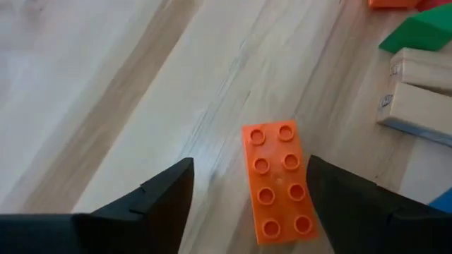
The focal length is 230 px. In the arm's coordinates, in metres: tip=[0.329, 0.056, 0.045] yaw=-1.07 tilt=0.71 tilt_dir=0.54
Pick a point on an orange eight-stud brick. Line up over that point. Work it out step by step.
Orange eight-stud brick: pixel (277, 180)
Spot straight below the gripper: (247, 174)
Gap right in the image: about 0.016 m
Gap up in the image: about -0.004 m
Image right, in the arm's axes = (cos(yaw), sin(yaw)) = (cos(-1.07), sin(-1.07)) = (0.480, -0.877)
Image up, in the arm's axes = (-sin(yaw), cos(yaw)) = (0.877, 0.480)
Move = gap right * image right + gap up * image up = 0.016 * (0.480, -0.877) + (-0.004) * (0.877, 0.480) = (0.004, -0.016) m
Target = tip + move = (0.329, 0.056) + (0.004, -0.016) = (0.333, 0.040) m
Length of the move = sqrt(0.004^2 + (-0.016)^2) = 0.016 m
Lined up already (within 0.02 m)? 0.016 < 0.02, so yes
